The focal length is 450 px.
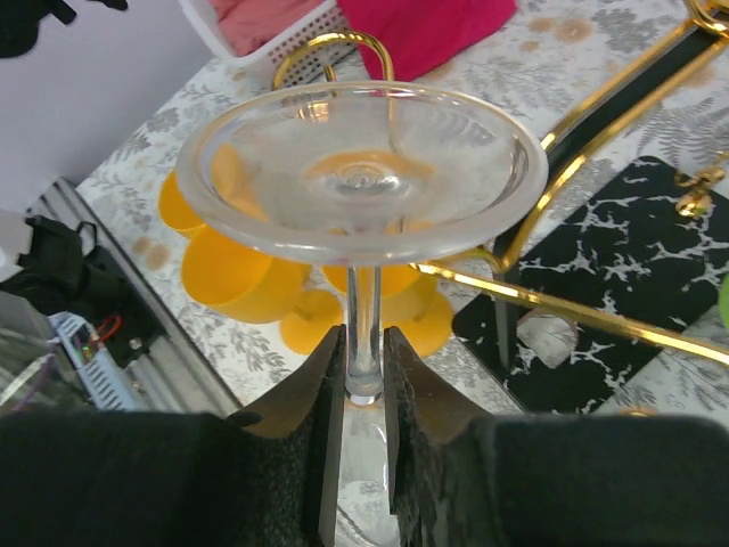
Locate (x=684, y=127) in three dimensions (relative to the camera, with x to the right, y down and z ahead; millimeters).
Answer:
(326, -156, 455)

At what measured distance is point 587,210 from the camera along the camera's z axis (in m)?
0.43

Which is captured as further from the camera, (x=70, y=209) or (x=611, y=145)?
(x=70, y=209)

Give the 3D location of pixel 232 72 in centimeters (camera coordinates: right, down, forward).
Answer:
(-22.0, -33.5, 72.0)

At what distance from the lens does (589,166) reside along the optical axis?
468mm

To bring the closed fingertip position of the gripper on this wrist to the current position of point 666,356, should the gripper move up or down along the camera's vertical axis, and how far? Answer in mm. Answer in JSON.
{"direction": "down", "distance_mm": 47}

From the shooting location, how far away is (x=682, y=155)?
17.43 inches

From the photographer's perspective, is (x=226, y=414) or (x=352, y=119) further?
(x=226, y=414)

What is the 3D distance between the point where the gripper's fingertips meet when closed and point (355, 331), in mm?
21

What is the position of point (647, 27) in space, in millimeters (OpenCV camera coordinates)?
(327, -294, 517)

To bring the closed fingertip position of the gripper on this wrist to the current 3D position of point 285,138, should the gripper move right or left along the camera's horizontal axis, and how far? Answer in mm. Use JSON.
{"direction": "left", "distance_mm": 24}

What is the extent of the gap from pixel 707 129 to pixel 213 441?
569 millimetres

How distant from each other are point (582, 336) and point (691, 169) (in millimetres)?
213

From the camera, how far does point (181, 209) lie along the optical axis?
16.18 inches

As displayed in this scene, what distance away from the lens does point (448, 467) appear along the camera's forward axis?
4.6 cm

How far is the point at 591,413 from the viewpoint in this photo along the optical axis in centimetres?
36.0

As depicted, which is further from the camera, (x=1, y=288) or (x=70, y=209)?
(x=70, y=209)

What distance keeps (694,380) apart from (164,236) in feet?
2.04

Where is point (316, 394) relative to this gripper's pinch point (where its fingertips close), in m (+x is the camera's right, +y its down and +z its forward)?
(-0.010, 0.004, -0.062)

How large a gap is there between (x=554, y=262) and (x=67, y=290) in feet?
1.68

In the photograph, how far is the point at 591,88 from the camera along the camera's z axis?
507 millimetres

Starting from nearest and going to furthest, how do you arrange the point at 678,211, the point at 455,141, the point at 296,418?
the point at 296,418 < the point at 455,141 < the point at 678,211

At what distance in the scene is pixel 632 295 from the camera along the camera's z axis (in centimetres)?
38.6

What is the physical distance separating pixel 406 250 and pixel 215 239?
1.052 ft

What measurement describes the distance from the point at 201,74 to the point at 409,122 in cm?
73.3

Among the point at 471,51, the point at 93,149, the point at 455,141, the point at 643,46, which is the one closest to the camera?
the point at 455,141

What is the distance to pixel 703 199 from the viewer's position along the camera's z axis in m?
0.40
